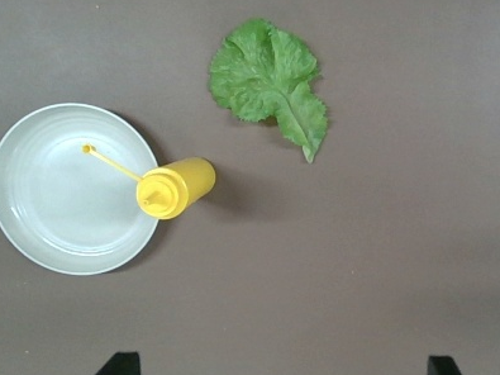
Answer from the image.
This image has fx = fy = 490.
How far are the fingers' ends from the yellow squeeze bottle? Tell me briefly. Answer: 299 mm away.
Report the horizontal and vertical correction that brings the gripper in line with the lettuce leaf. Answer in a sentence. Answer: Adjust 44 mm left and 131 mm up.
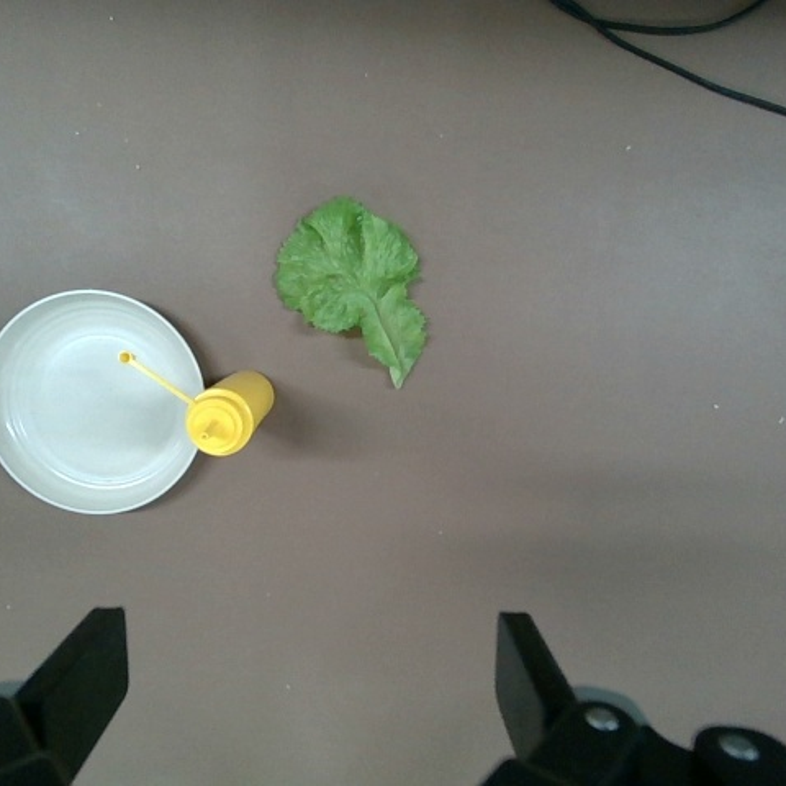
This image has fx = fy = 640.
How far are the fingers' ends from the lettuce leaf? Tell me briefly. Answer: 420 mm away.
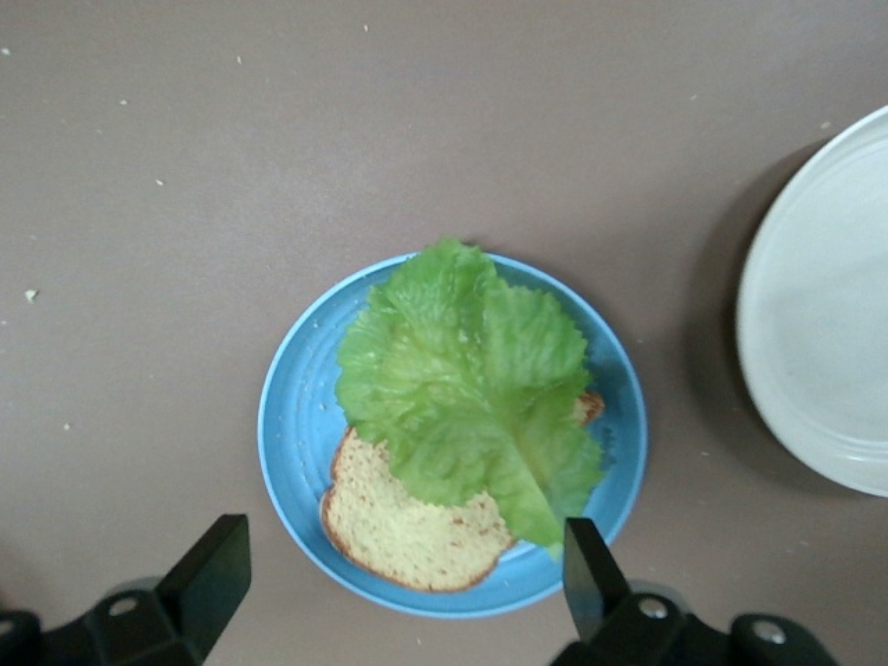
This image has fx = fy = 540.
How far are the fingers' ends from the crinkly green lettuce leaf? Tell me briefly. Answer: 97 mm away.
